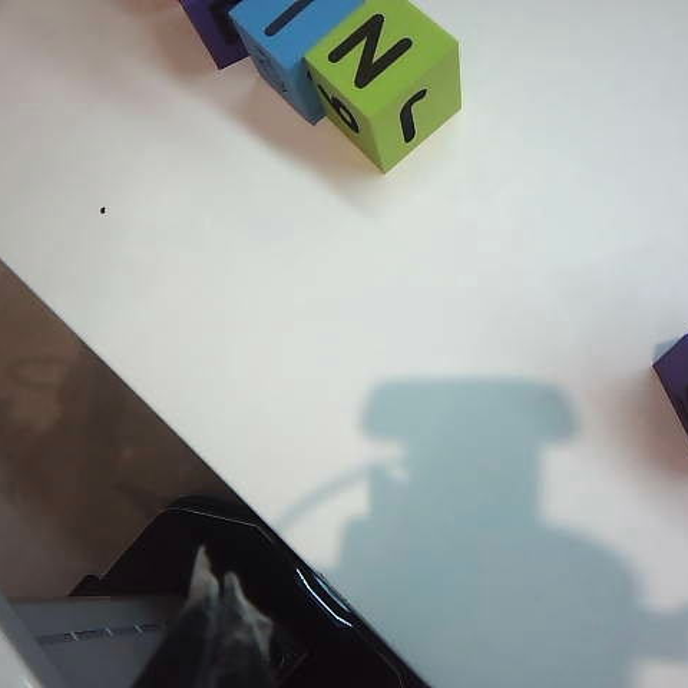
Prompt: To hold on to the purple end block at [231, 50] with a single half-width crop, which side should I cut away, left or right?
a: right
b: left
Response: a

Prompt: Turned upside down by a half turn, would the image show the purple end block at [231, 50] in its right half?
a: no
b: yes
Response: b

